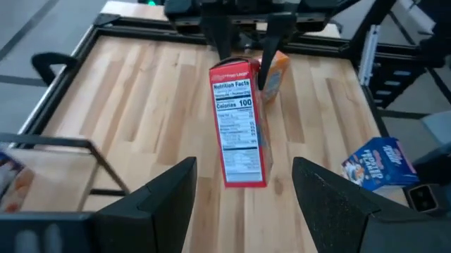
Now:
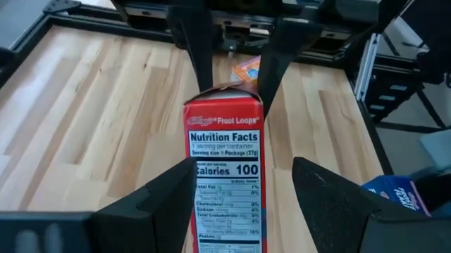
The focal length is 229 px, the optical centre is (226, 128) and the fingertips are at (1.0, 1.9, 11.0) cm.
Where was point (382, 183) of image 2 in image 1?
[375, 143]
